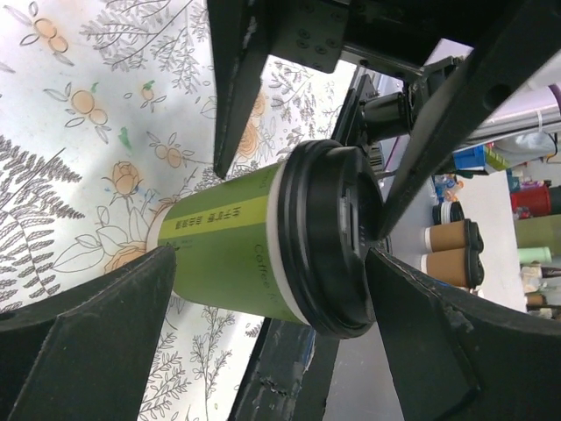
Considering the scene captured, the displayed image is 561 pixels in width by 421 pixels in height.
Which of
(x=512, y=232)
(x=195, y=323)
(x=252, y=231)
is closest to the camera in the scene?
(x=252, y=231)

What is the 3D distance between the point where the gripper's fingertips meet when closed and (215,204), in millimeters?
38

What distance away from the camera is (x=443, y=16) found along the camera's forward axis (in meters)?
0.13

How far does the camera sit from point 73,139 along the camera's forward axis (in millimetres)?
172

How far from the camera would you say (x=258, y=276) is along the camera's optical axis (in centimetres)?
14.1

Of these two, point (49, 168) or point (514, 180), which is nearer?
point (49, 168)

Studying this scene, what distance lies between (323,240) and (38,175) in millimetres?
133

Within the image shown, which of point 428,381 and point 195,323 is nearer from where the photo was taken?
point 428,381

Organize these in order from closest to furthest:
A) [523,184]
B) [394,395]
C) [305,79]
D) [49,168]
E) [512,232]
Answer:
[49,168]
[305,79]
[394,395]
[512,232]
[523,184]

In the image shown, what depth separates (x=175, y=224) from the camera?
182 millimetres

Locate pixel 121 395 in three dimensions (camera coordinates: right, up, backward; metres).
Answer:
(-0.044, -0.052, -0.098)

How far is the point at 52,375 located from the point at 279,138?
28.6 centimetres

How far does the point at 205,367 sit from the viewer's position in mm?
222

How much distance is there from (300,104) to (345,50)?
0.19 meters

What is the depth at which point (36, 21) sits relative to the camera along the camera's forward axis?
164mm

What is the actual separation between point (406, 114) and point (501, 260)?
7.698 feet

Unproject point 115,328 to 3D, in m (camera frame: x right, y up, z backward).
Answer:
(-0.044, -0.032, -0.094)

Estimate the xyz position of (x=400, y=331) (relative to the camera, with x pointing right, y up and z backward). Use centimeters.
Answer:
(4.1, -3.8, -11.1)

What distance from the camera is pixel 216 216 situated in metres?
0.16

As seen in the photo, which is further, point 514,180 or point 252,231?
point 514,180

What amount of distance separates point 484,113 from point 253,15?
0.10 meters

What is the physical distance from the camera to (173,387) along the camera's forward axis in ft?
0.66

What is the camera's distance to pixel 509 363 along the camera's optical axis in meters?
0.06

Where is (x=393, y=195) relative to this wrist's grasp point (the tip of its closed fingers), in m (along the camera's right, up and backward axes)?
(0.057, 0.027, -0.011)

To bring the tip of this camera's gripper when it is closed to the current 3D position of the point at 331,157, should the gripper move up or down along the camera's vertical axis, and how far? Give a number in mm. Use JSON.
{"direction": "up", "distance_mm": 41}

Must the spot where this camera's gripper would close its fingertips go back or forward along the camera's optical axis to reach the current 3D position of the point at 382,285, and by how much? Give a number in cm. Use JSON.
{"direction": "back", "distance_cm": 2.2}

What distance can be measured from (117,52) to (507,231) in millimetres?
2836
